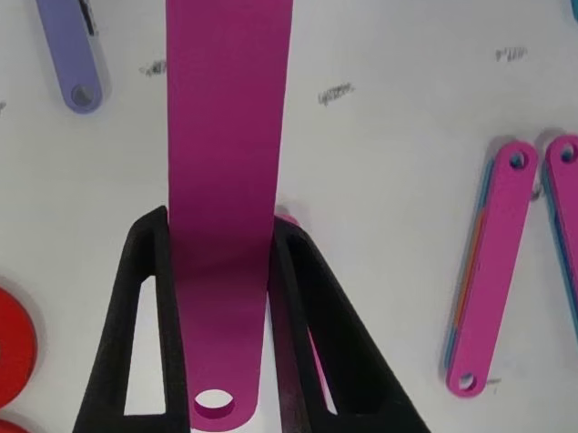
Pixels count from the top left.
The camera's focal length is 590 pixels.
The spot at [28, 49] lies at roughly 25.8 centimetres from the camera.
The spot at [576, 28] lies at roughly 32.3 centimetres from the camera.
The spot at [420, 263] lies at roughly 31.4 centimetres from the camera.
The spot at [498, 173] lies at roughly 30.8 centimetres from the camera.
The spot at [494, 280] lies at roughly 31.2 centimetres from the camera.
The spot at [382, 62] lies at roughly 30.1 centimetres from the camera.
